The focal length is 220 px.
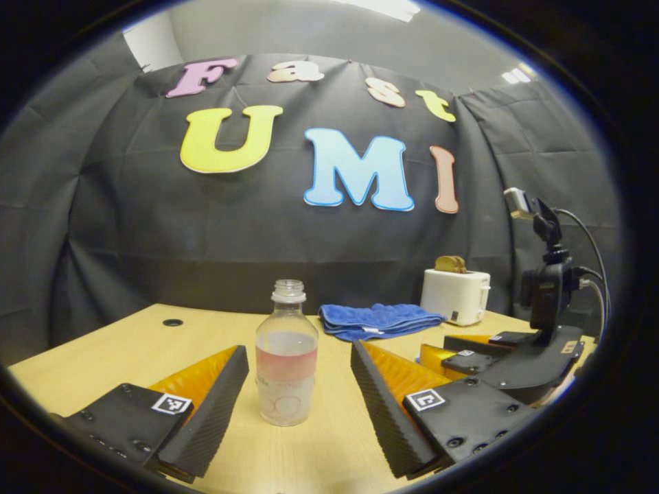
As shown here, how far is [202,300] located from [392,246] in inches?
24.73

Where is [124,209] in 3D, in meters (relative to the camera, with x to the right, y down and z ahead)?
(-0.705, -0.158, 0.505)

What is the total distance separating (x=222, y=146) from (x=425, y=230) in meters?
0.761

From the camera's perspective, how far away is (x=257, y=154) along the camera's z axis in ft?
1.994

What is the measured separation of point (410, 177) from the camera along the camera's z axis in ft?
2.358

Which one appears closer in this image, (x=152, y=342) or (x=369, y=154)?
(x=152, y=342)

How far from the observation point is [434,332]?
0.502 metres

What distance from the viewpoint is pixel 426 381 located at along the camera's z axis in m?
0.090

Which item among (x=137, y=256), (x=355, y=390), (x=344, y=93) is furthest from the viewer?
(x=344, y=93)

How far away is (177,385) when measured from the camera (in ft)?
0.231

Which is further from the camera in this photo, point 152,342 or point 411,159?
point 411,159

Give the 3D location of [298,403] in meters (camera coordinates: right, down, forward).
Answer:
(-0.023, 0.188, 0.174)

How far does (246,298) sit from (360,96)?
0.972 metres

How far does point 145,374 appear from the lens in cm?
19.7

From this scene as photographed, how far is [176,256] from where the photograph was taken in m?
0.552

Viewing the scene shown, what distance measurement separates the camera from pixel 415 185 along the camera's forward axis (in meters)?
0.721

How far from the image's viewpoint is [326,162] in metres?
0.653

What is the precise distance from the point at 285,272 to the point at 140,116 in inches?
39.34

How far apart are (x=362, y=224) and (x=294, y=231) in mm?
213

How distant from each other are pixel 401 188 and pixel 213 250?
2.146ft

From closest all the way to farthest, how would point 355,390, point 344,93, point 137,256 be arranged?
point 355,390 → point 137,256 → point 344,93

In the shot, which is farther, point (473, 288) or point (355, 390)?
point (473, 288)

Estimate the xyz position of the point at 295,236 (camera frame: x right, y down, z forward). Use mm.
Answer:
(-98, -35, 629)
